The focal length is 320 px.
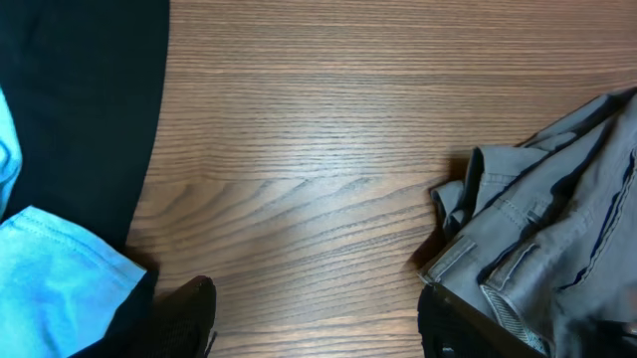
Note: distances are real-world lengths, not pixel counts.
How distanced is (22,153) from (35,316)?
0.109 metres

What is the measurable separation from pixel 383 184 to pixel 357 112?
6.7 centimetres

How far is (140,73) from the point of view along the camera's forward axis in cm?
24.7

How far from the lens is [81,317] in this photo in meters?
0.220

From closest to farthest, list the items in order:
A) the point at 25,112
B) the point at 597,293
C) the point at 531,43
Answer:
the point at 25,112 → the point at 597,293 → the point at 531,43

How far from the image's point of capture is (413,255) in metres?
0.288

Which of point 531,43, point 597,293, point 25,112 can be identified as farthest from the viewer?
point 531,43

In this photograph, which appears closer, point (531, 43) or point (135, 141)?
point (135, 141)

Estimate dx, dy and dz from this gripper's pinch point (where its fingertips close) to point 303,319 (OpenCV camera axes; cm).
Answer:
(-1.3, 8.3, 17.4)

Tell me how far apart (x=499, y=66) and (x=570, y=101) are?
0.087m

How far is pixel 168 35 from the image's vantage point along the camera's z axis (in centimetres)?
25.7

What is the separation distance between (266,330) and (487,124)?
0.891ft

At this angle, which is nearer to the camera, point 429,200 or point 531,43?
point 429,200

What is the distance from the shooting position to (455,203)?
0.914 feet

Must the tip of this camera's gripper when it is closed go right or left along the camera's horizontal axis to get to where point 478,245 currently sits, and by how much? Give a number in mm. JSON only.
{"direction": "right", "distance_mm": 126}

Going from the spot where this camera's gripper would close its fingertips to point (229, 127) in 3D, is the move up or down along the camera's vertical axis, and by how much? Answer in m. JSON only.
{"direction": "up", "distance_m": 0.076}

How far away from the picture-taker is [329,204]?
10.88 inches

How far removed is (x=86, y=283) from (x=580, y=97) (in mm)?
466

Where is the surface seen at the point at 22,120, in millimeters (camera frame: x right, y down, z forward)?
(-201, -40, 217)

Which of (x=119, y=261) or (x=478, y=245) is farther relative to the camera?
(x=478, y=245)

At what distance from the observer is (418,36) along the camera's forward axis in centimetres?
29.6

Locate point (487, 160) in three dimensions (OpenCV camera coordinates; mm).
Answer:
(139, -16, 267)

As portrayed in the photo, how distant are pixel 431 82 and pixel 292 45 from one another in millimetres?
130

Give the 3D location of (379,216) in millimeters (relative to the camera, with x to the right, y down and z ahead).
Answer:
(53, 32, 284)

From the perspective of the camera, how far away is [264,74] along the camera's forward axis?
270 mm

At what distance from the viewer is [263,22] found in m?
0.271

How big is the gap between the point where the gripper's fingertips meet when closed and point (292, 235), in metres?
0.177
